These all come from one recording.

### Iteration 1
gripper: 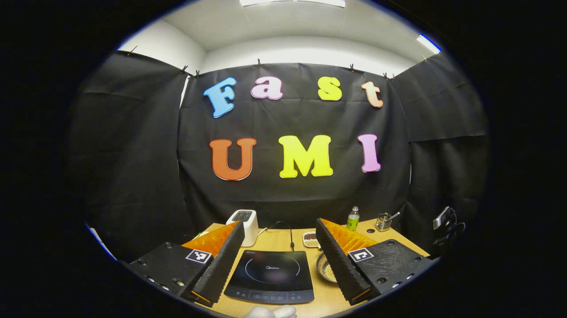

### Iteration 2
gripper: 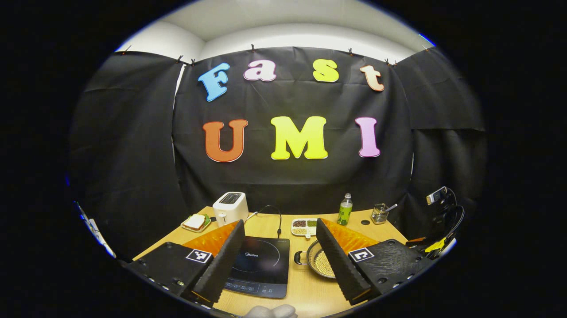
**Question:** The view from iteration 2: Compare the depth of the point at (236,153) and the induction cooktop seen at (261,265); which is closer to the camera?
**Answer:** The induction cooktop seen at (261,265)

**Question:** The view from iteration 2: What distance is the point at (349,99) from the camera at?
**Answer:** About 29.0 inches

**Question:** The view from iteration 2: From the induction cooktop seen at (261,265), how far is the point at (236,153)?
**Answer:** About 26.9 inches

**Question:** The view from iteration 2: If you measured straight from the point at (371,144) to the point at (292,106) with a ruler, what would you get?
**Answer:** About 22.3 inches

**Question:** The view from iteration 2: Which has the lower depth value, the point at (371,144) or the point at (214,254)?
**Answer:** The point at (214,254)

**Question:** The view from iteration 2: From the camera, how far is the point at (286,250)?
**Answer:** About 16.7 inches

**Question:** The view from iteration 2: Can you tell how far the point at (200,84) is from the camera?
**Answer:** About 29.8 inches

